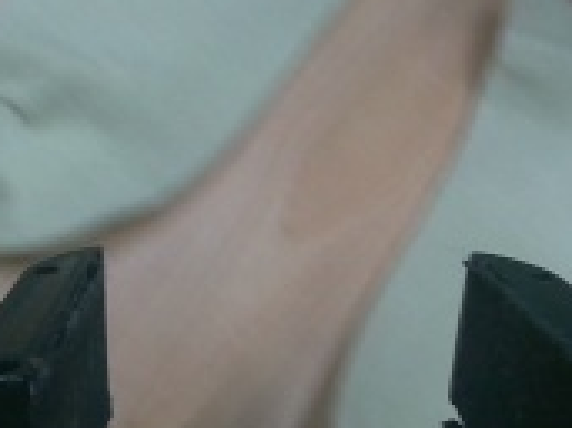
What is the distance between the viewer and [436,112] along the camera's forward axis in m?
0.199

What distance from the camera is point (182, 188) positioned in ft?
0.565

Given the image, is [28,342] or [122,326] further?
[122,326]

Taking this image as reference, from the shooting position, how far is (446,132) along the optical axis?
19.6cm

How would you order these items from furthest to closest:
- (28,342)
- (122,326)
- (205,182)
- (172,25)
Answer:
(172,25)
(205,182)
(122,326)
(28,342)

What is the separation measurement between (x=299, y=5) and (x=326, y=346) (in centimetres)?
9.8

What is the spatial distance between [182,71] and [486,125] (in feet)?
0.263

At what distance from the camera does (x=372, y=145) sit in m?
0.189

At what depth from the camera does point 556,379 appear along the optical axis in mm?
80

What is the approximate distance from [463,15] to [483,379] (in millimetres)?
145

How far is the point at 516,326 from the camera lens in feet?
0.293

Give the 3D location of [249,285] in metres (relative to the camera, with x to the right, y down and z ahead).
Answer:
(-0.009, 0.016, 0.164)

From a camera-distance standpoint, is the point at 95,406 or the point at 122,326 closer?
the point at 95,406

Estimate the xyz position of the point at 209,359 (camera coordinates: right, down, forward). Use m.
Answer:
(-0.017, 0.031, 0.154)

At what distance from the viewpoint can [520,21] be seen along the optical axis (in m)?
0.199

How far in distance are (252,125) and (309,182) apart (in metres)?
0.021

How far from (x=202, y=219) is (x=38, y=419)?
10.2 centimetres

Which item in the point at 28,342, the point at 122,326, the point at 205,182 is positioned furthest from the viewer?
the point at 205,182

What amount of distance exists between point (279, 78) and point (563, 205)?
0.256 ft

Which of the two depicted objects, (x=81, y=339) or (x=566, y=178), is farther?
(x=566, y=178)

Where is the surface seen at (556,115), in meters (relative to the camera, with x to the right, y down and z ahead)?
(0.069, -0.025, 0.198)

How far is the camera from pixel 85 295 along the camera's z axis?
3.59 inches

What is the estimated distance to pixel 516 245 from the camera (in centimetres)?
18.0
